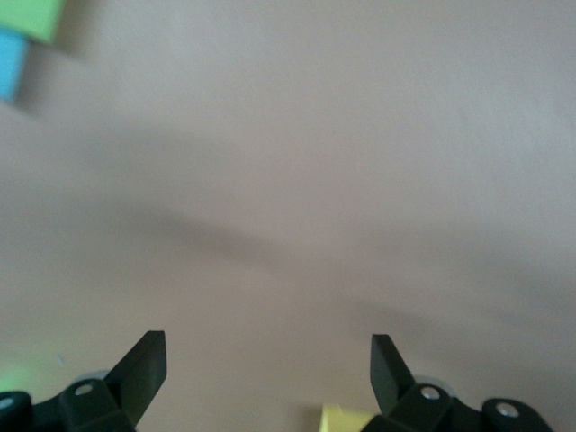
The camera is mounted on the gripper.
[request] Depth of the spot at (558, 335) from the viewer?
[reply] Close to 32.2 cm.
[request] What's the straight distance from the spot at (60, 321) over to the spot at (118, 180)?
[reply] They're about 17.2 cm apart.
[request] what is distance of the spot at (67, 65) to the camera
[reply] Close to 29.8 cm.
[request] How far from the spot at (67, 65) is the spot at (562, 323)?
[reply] It's about 49.8 cm.
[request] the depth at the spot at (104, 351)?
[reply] About 36.9 cm from the camera.
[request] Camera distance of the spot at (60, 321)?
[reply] Looks like 36.5 cm.
